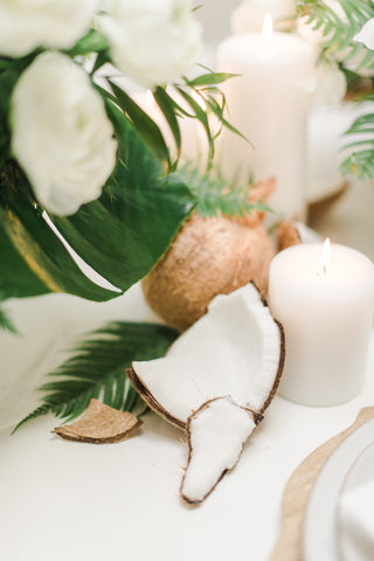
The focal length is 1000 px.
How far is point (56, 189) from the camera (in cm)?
53.6
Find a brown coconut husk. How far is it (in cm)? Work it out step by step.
Position in the image: (210, 263)
Edge pixels: (153, 309), (274, 185)
Size in the image = sqrt((274 - 153)^2 + (309 - 185)^2) = 173 px
Real size: about 12.2 cm
Depth = focal length * real size / size in the image = 1000 * 12.2 / 173 = 70.5 cm
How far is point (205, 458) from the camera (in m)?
0.606
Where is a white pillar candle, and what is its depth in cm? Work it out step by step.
Position in the image: (269, 112)
Edge pixels: (262, 35), (278, 210)
Size in the image = sqrt((278 - 262)^2 + (210 - 35)^2) = 176 px
Real size: about 13.6 cm
Depth = focal length * real size / size in the image = 1000 * 13.6 / 176 = 77.3 cm
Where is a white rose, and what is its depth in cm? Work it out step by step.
Position in the image: (61, 133)
Edge pixels: (46, 53), (76, 209)
Size in the image = sqrt((76 - 46)^2 + (209 - 53)^2) = 159 px
Real size: about 8.3 cm
Depth = focal length * real size / size in the image = 1000 * 8.3 / 159 = 52.2 cm
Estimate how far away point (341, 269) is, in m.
0.662
